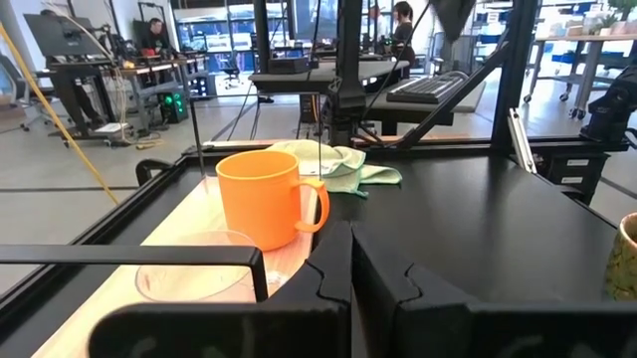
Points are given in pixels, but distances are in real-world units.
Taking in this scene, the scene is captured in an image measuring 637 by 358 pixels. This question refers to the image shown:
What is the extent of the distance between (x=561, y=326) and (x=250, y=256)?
103 mm

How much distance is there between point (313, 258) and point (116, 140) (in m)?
4.205

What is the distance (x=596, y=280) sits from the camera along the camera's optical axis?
1.118 ft

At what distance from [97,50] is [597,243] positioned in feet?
14.690

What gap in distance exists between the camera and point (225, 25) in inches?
174.80

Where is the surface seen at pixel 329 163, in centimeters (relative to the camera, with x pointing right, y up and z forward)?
(1.7, 3.6, 61.9)

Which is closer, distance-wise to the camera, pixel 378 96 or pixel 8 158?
pixel 378 96

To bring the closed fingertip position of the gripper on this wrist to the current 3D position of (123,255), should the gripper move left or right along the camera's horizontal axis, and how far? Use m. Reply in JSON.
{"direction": "left", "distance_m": 0.086}

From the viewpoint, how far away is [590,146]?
696 millimetres

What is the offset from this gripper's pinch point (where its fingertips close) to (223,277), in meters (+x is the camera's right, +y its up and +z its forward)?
(-0.109, -0.077, 0.215)

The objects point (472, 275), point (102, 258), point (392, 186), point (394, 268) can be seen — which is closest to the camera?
point (394, 268)

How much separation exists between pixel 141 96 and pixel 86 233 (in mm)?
3850

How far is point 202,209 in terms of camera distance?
0.451 meters

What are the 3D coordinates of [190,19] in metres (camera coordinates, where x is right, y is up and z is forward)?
(-1.797, 2.247, 4.402)

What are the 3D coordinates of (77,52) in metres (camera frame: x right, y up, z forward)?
(-2.621, 1.400, 3.424)

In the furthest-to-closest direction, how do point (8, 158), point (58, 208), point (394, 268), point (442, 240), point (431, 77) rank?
point (8, 158) > point (58, 208) > point (431, 77) > point (442, 240) > point (394, 268)

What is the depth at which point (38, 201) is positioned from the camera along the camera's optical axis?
95.36 inches

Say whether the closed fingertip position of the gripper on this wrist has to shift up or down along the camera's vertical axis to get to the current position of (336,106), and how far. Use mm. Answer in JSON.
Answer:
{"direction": "up", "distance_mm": 183}

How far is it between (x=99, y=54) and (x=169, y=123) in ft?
3.639

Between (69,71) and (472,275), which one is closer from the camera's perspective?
(472,275)

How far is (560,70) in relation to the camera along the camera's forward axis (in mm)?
4068

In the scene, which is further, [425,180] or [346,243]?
[425,180]

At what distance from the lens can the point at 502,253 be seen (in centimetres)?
39.2

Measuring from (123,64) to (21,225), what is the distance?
2.189 m

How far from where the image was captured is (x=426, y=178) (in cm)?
60.3

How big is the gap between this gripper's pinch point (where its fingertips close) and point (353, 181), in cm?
47.6

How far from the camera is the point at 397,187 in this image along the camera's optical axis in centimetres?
57.3
